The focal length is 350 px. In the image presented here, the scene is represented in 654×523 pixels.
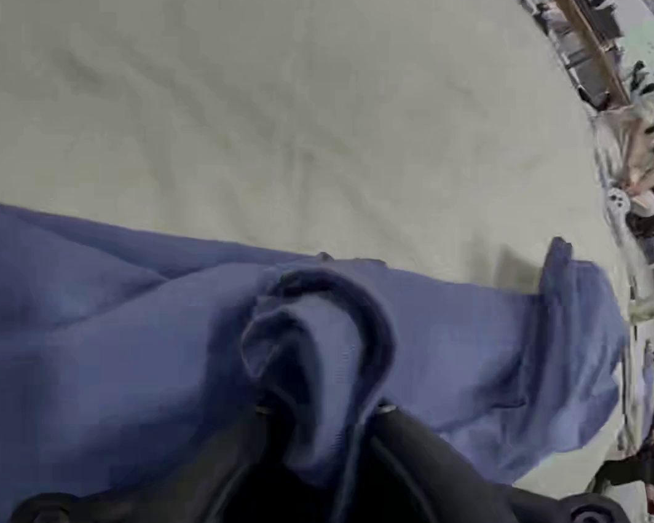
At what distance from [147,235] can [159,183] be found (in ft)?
0.094

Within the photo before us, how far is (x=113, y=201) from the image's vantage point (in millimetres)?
128

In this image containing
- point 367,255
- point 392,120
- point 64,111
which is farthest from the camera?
point 392,120

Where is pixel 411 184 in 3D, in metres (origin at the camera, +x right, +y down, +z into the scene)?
(0.062, -0.056, 0.247)

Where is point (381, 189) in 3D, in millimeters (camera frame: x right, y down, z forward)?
(36, -47, 226)

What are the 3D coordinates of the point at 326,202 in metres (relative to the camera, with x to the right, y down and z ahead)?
(0.000, -0.033, 0.196)

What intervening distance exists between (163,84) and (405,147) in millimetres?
177

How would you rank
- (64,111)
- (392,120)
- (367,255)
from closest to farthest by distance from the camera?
(64,111) < (367,255) < (392,120)

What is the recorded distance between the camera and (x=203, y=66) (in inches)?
6.46

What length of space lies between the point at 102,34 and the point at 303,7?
158mm

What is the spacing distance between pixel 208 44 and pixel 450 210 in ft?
0.707

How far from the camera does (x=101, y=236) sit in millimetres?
115

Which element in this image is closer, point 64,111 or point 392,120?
point 64,111

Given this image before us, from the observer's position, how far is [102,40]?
5.13 inches

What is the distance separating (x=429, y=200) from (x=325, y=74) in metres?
0.121

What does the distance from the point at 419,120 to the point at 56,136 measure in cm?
26.1

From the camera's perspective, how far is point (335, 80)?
8.80 inches

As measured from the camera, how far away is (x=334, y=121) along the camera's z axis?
21.4 cm

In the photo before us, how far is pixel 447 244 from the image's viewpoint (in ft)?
0.848

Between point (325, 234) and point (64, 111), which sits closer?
point (64, 111)

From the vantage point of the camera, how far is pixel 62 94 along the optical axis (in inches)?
4.61

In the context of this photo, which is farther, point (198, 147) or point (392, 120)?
point (392, 120)

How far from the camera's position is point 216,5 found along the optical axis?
0.574 ft
